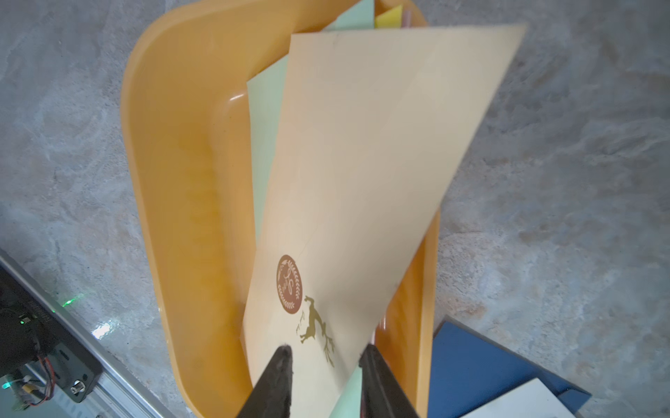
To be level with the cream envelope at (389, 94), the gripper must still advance 1.0 in.
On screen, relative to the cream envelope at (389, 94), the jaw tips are lower.
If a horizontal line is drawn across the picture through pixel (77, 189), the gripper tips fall below it.
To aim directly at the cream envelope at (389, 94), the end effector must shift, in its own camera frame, up.
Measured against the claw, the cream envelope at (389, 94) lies right.
